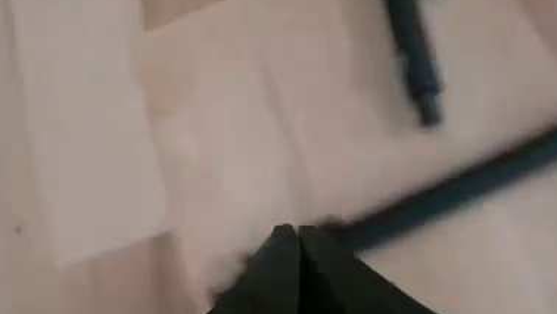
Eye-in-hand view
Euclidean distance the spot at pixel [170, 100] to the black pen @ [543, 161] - 11.2 cm
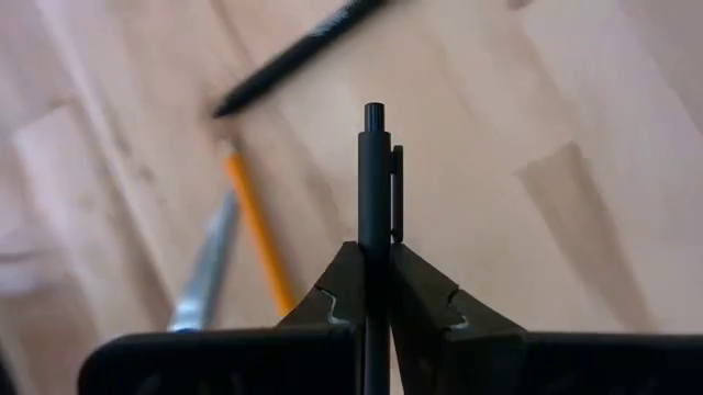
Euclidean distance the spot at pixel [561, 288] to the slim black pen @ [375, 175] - 11.8 cm
